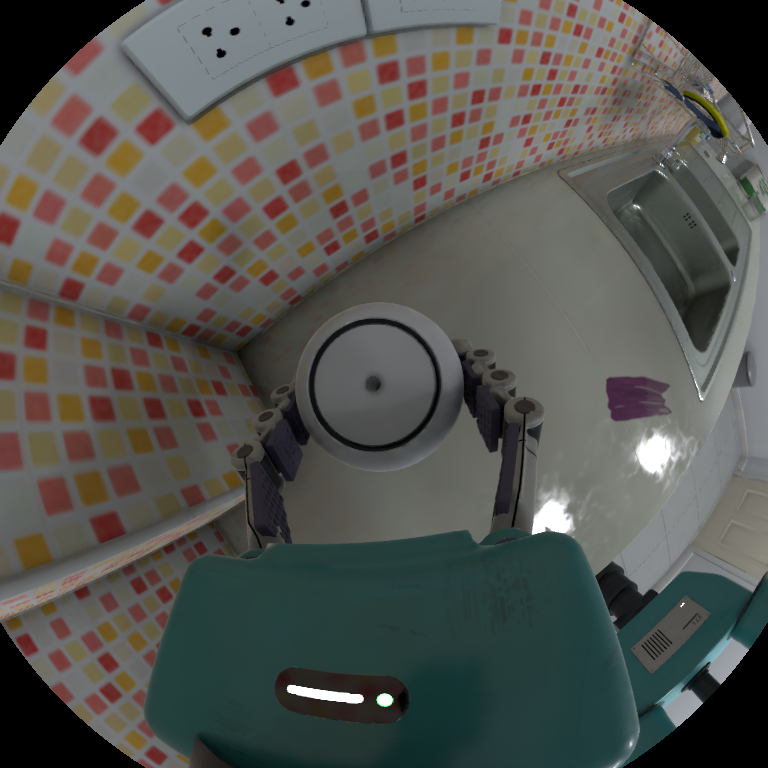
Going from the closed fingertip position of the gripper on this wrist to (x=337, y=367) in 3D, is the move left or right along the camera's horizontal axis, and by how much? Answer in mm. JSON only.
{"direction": "left", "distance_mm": 19}

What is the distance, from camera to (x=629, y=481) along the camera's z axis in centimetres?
26.9

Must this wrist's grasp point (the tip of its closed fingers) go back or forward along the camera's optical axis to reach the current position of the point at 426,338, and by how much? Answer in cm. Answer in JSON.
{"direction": "back", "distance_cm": 4.3}

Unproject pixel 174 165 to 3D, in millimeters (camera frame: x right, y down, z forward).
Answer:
(-128, -134, 92)

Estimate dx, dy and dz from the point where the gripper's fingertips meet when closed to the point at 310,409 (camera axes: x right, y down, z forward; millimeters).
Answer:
(-30, 12, -40)

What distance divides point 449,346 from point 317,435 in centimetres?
6.6

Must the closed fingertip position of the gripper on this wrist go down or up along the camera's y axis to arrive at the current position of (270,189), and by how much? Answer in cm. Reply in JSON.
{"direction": "up", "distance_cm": 14.9}

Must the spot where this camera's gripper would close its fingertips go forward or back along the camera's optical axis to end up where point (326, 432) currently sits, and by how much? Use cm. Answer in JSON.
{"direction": "back", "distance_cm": 4.1}

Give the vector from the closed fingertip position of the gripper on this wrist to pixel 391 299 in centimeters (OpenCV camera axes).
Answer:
(1.0, -10.2, 17.5)

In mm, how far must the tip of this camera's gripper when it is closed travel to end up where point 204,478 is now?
156

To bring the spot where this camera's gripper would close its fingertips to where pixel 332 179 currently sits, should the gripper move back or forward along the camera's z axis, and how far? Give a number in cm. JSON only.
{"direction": "forward", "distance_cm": 3.8}

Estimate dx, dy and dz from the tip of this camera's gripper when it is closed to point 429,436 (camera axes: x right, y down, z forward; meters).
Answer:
(0.019, 0.022, -0.045)

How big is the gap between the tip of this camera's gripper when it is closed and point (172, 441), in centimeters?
16.4

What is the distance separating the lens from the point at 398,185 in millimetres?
237

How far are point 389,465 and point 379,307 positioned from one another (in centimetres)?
6.6

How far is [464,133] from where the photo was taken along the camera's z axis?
193 mm

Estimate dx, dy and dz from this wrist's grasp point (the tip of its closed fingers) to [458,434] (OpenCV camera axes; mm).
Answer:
(87, 61, 156)

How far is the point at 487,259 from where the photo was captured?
31.4 cm

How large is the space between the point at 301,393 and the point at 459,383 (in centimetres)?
6.6

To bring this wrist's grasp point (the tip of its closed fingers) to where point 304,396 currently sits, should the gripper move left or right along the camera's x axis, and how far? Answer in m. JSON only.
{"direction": "left", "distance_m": 0.033}
